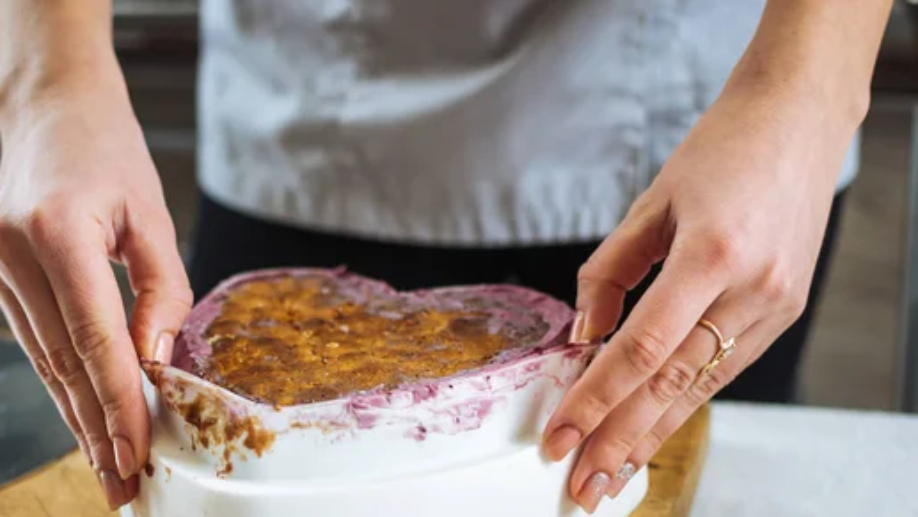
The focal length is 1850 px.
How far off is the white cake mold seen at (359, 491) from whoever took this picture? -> about 694 mm
